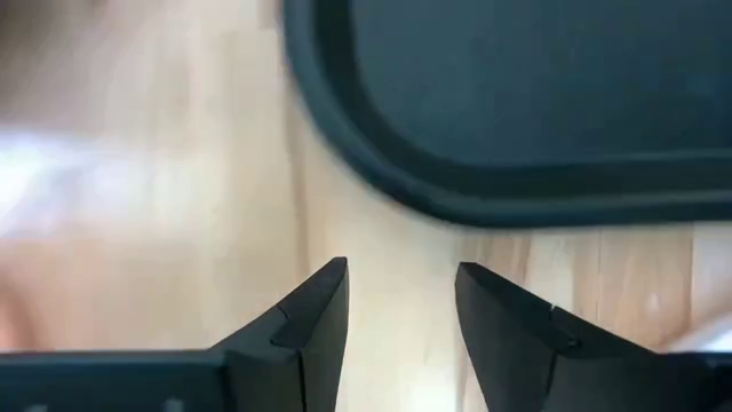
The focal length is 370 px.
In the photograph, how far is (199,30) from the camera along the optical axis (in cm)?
15.6

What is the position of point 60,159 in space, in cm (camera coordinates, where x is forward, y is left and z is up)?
(15.8, 13.4, 2.2)

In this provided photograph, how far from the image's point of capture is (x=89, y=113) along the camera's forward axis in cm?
15.8

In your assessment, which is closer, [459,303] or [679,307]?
[459,303]

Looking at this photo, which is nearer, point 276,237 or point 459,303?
point 459,303

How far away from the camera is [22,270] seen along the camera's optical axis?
0.159 m

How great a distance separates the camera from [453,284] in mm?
154

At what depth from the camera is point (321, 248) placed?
0.155m

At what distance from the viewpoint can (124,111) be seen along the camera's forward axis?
15.7cm

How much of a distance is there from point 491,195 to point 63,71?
0.615ft

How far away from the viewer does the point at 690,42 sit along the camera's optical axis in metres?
0.140

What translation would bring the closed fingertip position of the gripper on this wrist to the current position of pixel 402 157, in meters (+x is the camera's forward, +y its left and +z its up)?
(0.037, -0.003, 0.040)

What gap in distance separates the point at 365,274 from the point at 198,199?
0.254 ft

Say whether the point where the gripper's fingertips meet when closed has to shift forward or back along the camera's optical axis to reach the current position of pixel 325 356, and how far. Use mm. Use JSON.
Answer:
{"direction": "back", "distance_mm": 35}

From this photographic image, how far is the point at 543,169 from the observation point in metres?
0.148

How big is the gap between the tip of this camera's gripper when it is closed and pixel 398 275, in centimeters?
4.6

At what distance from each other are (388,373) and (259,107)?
125mm

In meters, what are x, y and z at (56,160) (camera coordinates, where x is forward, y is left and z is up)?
(0.158, 0.135, 0.021)

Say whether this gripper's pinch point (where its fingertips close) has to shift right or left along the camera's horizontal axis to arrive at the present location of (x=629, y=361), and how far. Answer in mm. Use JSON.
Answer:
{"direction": "right", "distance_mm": 21}

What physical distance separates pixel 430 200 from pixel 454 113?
0.039 m

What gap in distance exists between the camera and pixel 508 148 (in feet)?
0.493

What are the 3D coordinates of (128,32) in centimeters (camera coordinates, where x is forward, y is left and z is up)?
(15.7, 10.3, 7.6)

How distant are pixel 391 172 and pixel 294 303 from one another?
3.11 inches

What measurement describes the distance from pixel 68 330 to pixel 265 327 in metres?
0.149
